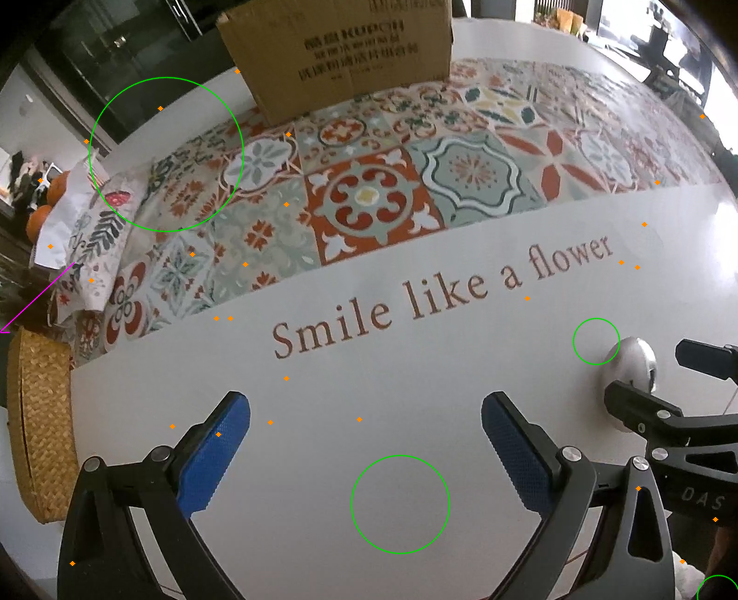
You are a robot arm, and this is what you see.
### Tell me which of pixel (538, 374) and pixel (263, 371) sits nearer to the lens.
pixel (538, 374)

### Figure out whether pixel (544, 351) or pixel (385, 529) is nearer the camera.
pixel (385, 529)

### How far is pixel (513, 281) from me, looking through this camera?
17.5cm

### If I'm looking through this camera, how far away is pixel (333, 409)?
16.5cm

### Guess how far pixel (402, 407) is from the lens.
16.0cm

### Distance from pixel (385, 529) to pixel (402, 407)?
8.1cm

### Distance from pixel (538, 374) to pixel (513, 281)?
6.4cm

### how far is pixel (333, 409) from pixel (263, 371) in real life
5.5cm

